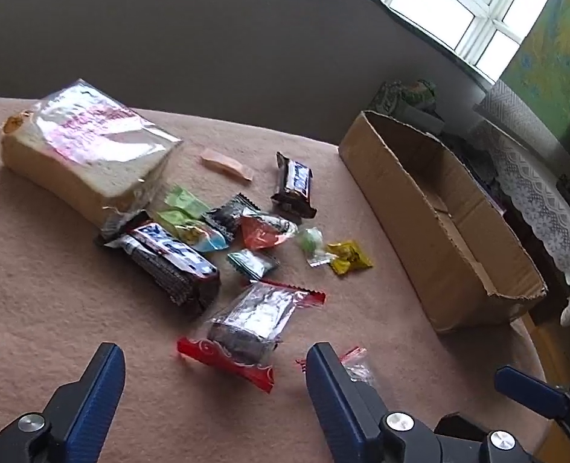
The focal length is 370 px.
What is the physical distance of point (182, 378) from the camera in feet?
0.565

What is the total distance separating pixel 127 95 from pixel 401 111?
2.195ft

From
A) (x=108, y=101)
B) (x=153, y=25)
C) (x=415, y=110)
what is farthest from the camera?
(x=415, y=110)

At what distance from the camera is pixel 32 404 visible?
12.4 cm

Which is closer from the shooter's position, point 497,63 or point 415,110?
point 415,110

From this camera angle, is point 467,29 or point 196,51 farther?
point 467,29

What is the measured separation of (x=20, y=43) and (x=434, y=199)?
763 mm

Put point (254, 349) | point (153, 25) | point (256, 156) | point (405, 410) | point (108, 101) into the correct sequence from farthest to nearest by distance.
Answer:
point (153, 25) → point (256, 156) → point (108, 101) → point (405, 410) → point (254, 349)

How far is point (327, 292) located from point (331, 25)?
2.374ft

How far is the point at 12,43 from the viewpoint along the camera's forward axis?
50.3cm

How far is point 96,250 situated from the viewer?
0.658 feet

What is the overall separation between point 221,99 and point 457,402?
0.768 m

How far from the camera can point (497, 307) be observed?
283 millimetres

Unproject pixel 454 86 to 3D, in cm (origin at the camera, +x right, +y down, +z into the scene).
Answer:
(56.3, -46.2, 104.6)

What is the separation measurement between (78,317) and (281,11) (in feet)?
2.460

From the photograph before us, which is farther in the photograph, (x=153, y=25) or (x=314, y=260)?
(x=153, y=25)

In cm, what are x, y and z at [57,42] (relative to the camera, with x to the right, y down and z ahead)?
(-41.6, -37.9, 55.2)

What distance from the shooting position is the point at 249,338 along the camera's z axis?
17.2 cm

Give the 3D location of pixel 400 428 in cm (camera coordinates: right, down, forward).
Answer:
(2.9, 4.5, 7.6)

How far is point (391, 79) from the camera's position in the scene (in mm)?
954

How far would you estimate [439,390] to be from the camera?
25.1cm

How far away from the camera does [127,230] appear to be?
0.210 metres

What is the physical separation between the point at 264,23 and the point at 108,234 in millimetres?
681
